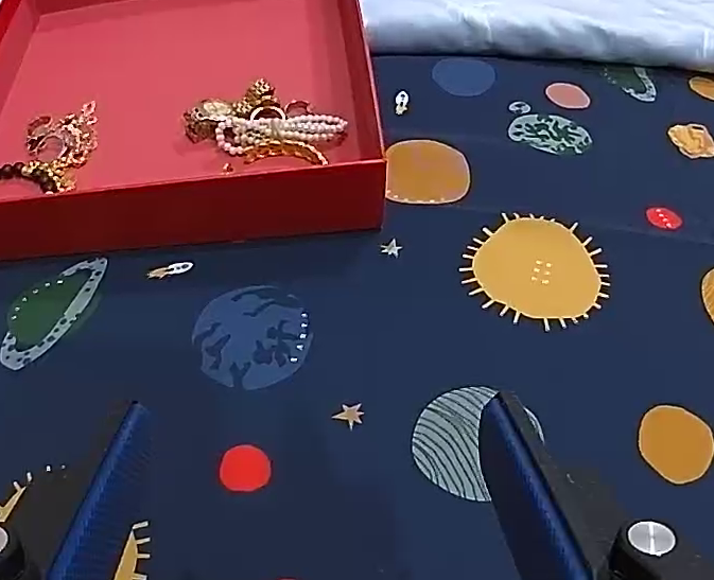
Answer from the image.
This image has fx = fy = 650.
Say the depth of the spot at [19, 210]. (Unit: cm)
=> 27.8 centimetres
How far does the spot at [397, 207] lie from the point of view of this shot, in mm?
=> 329 millimetres
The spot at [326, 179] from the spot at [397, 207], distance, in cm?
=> 5.6 centimetres
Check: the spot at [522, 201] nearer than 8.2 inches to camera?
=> no
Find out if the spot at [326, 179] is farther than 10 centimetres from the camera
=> yes
